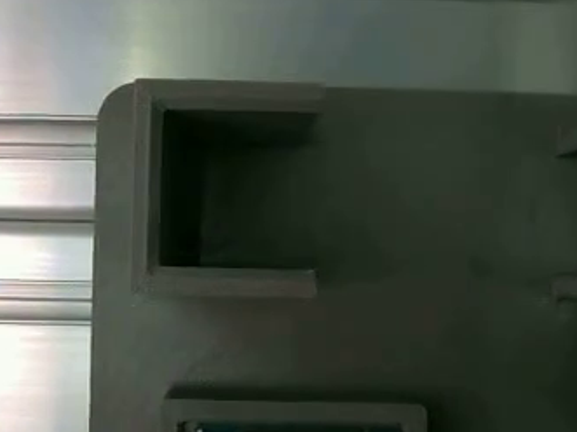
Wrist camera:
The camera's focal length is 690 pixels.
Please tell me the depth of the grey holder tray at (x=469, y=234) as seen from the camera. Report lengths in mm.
around 162 millimeters
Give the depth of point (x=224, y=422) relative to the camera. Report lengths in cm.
around 14.5 centimeters
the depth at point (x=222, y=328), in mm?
around 157 millimeters
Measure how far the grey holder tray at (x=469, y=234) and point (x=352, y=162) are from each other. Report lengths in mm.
around 32 millimeters
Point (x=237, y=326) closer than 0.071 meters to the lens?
no
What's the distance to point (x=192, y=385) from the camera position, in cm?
around 15.5 centimeters
